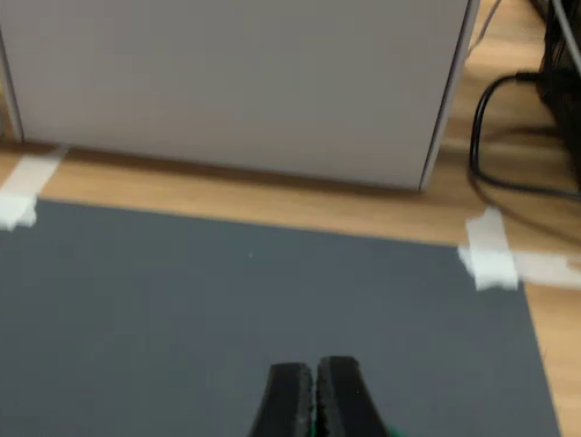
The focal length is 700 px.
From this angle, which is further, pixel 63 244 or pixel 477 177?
pixel 477 177

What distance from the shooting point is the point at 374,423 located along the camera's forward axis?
0.476 ft

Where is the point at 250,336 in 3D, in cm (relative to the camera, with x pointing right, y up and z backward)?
(-2.5, -7.4, -43.8)

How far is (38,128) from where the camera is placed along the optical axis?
57.9 cm

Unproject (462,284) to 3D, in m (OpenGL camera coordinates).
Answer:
(0.118, -0.045, -0.486)

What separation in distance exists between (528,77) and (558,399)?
0.344 meters

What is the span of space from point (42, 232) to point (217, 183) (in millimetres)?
137

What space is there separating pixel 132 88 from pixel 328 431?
0.452 metres

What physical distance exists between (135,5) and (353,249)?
0.766 feet

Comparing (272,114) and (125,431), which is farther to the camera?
(272,114)

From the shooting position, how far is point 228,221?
0.523 m

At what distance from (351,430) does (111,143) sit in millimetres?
478

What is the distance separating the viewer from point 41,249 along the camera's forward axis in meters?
0.488

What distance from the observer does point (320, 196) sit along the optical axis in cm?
55.4

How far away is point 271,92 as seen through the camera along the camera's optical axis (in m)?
0.533

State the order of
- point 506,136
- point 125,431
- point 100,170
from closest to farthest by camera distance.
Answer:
point 125,431 < point 100,170 < point 506,136

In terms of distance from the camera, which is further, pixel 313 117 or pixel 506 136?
pixel 506 136

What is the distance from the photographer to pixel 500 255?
0.512 m

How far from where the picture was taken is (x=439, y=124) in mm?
536

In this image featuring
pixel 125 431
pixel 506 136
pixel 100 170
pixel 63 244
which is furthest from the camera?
pixel 506 136

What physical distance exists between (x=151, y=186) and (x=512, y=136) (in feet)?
1.058

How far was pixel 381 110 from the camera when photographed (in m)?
0.532

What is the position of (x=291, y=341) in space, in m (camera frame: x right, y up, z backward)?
(0.000, -0.077, -0.438)
